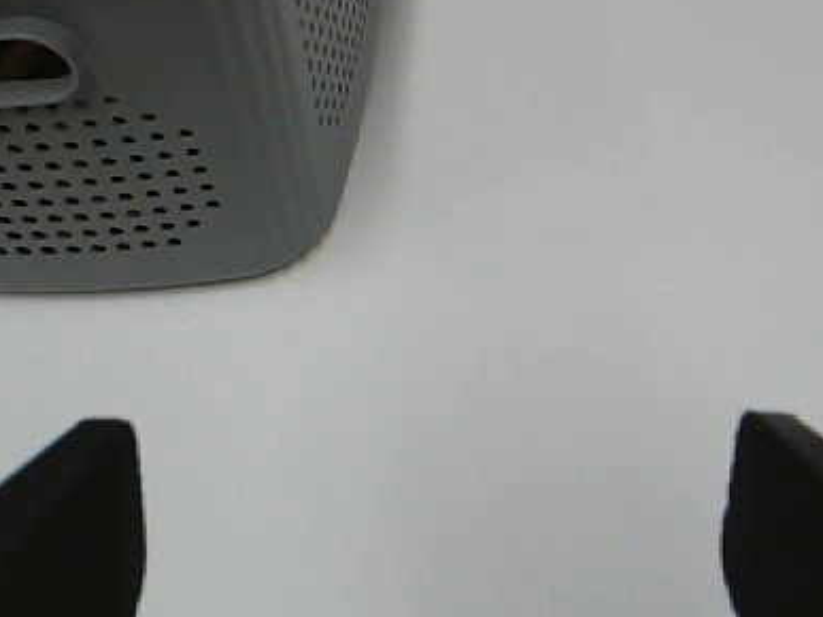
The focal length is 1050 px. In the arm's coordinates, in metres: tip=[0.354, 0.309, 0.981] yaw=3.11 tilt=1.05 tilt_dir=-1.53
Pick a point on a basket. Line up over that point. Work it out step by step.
Basket: pixel (118, 158)
Spot straight below the gripper: below the picture
Offset right in the picture ≈ -0.132 m
Offset up in the picture ≈ 0.210 m
Picture right, in the arm's axes = (cos(yaw), sin(yaw)) = (cos(3.11), sin(3.11)) = (-1.000, 0.032)
Picture up, in the arm's axes = (-sin(yaw), cos(yaw)) = (-0.032, -1.000)
Move = offset right · picture right + offset up · picture up = -0.132 · (-1.000, 0.032) + 0.210 · (-0.032, -1.000) = (0.125, -0.214) m
Goal = tip + move = (0.354, 0.309) + (0.125, -0.214) = (0.479, 0.095) m
Length of the move = √(0.125² + (-0.214)²) = 0.248 m
Lined up already (within 0.02 m)? 0.248 ≥ 0.02, so no
